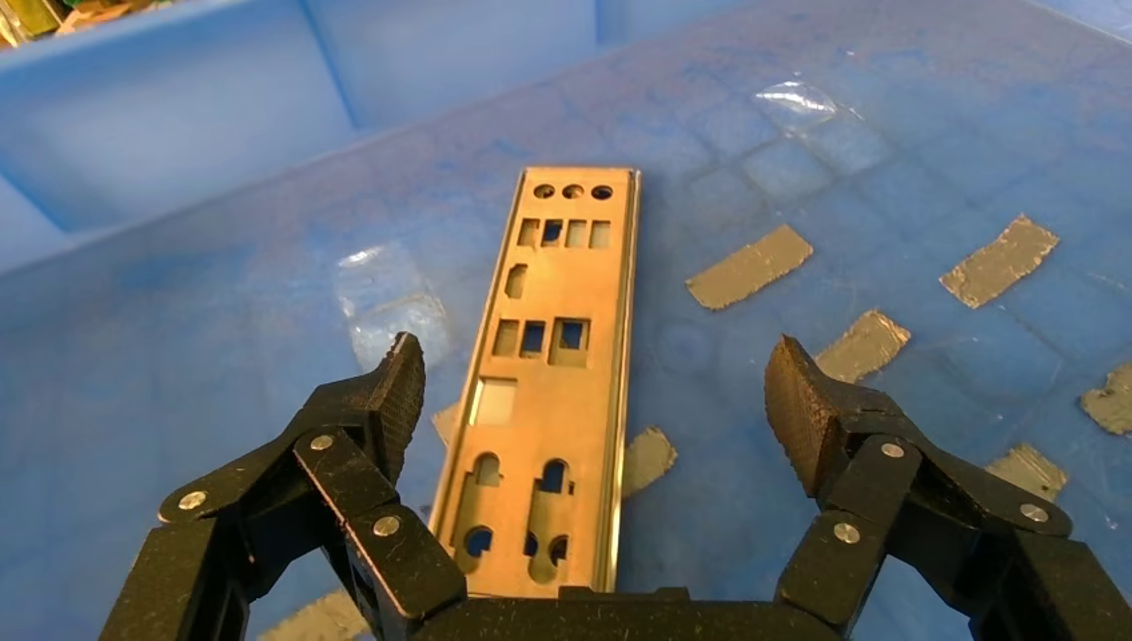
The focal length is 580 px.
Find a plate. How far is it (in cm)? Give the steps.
Pixel: (549, 294)
Edges: (468, 375), (626, 386)
Apparent size = √((626 - 468)² + (386 - 375)²) = 158 px
True size ≈ 4.7 cm
Depth = focal length · true size / apparent size = 580 · 4.7 / 158 = 17.3 cm
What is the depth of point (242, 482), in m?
0.099
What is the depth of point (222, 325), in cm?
20.8
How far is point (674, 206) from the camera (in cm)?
22.3
